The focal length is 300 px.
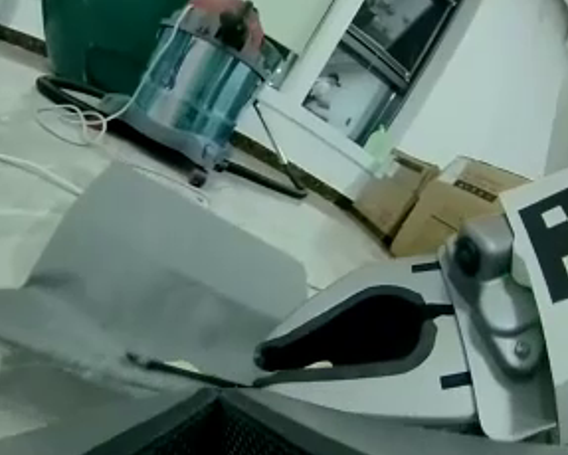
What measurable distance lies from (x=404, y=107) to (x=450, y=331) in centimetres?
242.3

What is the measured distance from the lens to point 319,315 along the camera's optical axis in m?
0.162

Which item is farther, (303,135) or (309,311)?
(303,135)

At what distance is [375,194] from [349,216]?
0.228 m

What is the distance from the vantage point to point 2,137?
34.5 cm

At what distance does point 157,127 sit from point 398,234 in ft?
4.552

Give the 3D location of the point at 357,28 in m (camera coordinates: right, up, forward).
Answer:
(0.566, 1.398, 1.966)

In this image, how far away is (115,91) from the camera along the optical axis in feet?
3.433

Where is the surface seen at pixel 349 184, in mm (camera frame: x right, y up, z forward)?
(463, 300, 2155)

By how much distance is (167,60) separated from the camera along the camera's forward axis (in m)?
0.626

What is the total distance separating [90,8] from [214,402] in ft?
4.323

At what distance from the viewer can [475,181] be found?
54.39 inches

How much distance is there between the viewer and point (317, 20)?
1.810 metres

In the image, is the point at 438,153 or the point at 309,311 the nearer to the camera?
the point at 309,311

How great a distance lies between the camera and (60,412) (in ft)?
0.441

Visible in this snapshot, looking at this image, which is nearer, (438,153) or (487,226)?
(487,226)

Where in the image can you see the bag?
[151, 258]

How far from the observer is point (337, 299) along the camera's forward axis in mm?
167
